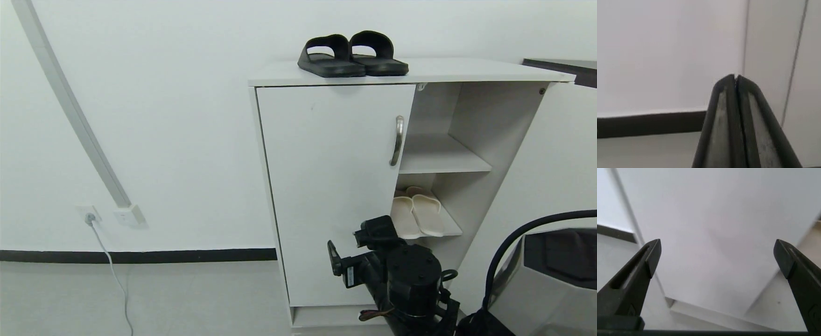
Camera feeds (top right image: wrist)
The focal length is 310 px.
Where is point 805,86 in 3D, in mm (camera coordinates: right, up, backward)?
(129, -3, -417)

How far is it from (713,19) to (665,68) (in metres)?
0.141

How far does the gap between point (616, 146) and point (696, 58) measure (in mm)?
273

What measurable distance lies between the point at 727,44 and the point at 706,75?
0.266 feet

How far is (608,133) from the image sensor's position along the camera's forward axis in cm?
69.9

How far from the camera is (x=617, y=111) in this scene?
683 mm

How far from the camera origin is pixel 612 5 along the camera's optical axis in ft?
1.844

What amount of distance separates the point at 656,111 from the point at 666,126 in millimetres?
45

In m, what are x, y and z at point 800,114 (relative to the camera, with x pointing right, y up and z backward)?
(0.132, -0.044, -0.447)

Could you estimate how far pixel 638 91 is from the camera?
0.665 metres

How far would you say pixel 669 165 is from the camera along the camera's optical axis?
2.179 ft

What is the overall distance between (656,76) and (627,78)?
61mm

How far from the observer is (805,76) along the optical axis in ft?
1.338

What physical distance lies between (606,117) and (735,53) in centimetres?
31.5

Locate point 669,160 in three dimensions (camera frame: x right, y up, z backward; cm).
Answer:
(-8.6, -16.8, -67.4)

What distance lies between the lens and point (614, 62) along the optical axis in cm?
62.2

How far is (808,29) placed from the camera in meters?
0.366

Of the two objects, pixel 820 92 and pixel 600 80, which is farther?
pixel 600 80

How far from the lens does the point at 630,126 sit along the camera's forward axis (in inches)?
27.51
